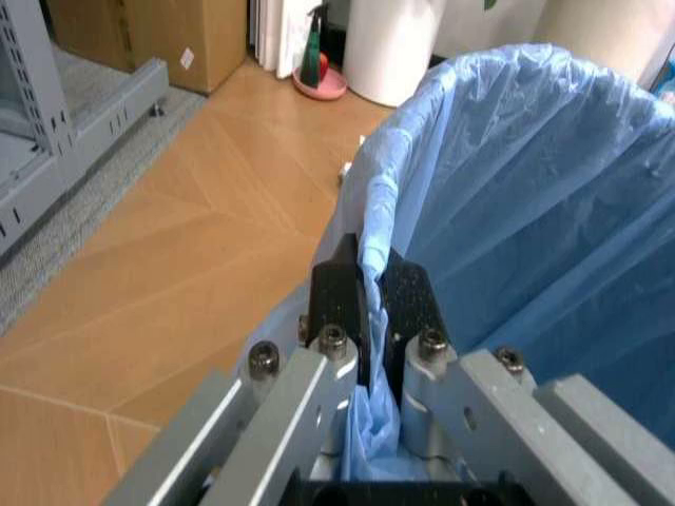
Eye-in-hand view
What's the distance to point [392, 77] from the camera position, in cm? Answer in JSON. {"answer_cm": 128.6}
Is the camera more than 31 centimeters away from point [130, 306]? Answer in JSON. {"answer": true}
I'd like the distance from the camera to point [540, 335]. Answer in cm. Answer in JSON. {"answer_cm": 23.2}
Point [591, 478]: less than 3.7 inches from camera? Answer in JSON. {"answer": true}
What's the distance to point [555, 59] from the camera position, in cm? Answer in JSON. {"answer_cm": 16.0}
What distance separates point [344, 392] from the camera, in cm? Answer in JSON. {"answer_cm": 8.8}
